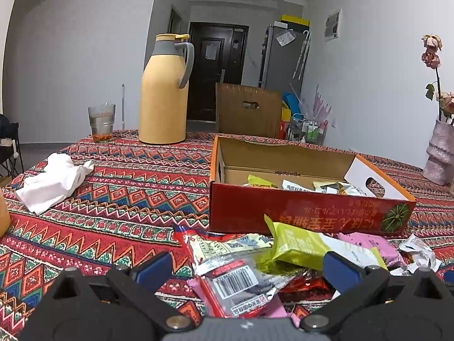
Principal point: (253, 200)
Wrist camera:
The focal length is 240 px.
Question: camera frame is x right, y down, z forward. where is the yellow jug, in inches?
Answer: (-8.6, -10.6, 21.5)

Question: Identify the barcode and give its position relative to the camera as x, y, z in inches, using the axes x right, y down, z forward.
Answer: (-0.4, 2.6, 6.6)

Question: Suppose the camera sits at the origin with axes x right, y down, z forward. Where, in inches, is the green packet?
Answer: (1.7, 1.7, 8.1)

